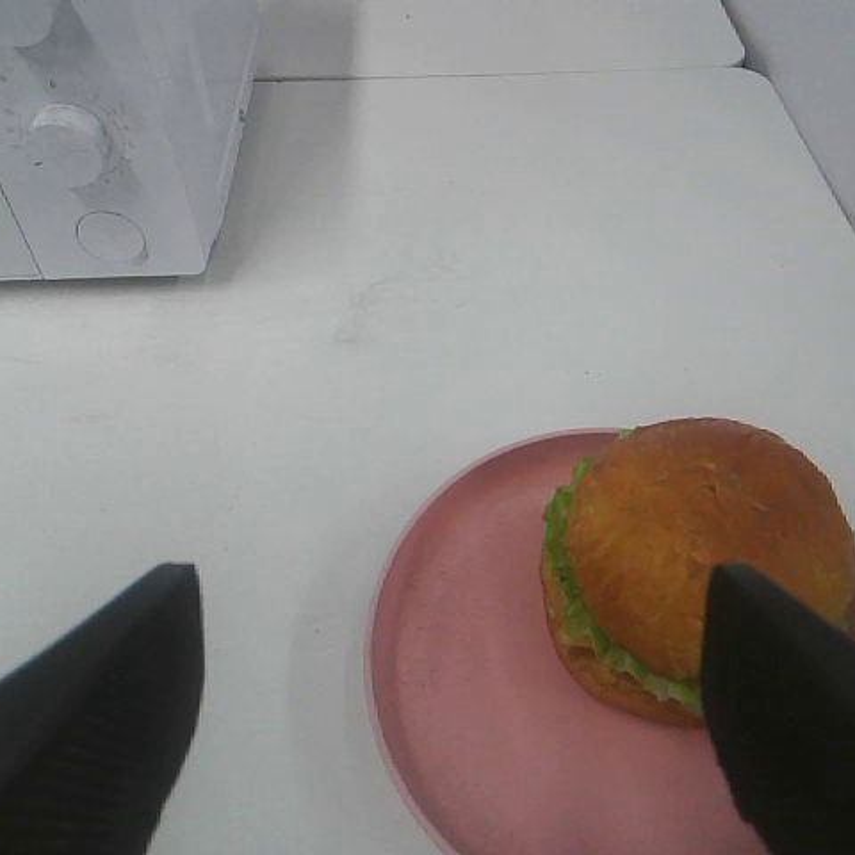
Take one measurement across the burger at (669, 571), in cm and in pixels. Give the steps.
True size: about 11.7 cm
Edge pixels: (556, 645), (824, 472)
Size in pixels = sqrt((824 - 556)^2 + (645 - 472)^2) = 319 px
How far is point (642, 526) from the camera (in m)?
0.30
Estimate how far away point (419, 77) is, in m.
0.70
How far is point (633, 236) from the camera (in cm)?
56.4
